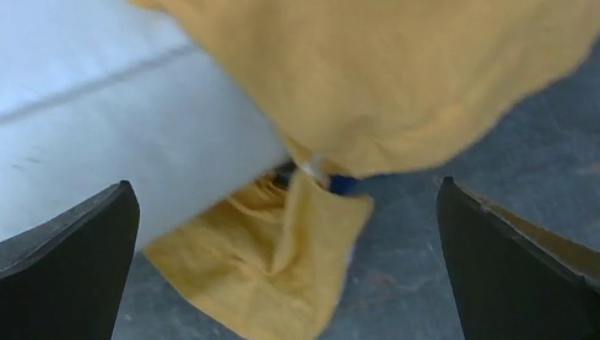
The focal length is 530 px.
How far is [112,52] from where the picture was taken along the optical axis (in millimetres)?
211

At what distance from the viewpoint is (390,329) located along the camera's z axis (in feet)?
1.480

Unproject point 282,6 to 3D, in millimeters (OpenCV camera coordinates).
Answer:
(-8, -73, 232)

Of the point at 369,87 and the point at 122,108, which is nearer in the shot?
the point at 122,108

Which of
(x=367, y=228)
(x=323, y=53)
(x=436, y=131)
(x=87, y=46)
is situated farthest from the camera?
(x=367, y=228)

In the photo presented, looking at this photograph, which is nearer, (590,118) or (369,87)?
(369,87)

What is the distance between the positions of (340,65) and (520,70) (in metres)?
0.114

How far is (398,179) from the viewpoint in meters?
0.484

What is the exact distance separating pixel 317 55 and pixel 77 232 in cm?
16.3

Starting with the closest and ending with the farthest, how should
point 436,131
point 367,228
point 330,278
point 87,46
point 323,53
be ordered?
point 87,46
point 323,53
point 436,131
point 330,278
point 367,228

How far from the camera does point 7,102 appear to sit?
7.96 inches

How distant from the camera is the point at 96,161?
22.0 cm

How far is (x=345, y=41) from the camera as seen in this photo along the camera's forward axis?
0.250 m

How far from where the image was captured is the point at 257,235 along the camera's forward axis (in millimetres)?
431

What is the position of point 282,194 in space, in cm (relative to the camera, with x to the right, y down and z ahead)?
(-1.4, 2.0, 44.0)

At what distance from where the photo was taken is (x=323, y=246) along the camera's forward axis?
1.257 ft

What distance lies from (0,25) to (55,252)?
0.150 m

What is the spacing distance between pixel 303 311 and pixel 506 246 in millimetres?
327

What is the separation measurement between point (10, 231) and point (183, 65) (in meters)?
0.097

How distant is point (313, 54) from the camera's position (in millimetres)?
246

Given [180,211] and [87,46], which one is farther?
[180,211]

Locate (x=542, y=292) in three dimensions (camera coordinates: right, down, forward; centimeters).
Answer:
(4.0, 2.0, 9.0)

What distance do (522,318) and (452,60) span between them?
196 millimetres
